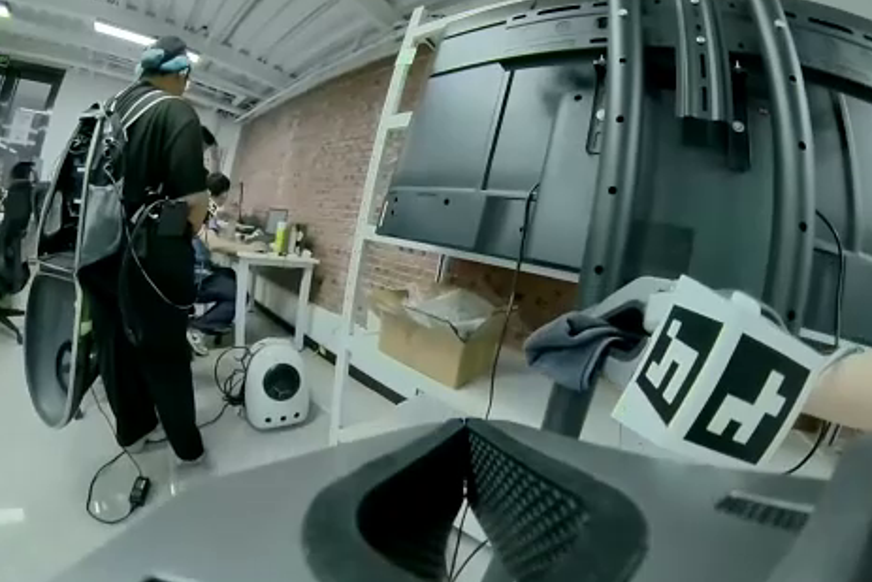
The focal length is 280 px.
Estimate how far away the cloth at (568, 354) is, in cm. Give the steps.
Real size ≈ 7.0 cm
Endpoints: (548, 375), (603, 318)
Size in pixels = √((603 − 548)² + (375 − 318)²) = 79 px
Depth = focal length × real size ÷ size in pixels = 280 × 7.0 ÷ 79 = 24.8 cm
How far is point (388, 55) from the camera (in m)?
1.96
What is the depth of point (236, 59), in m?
2.38
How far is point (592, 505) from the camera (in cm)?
5.1
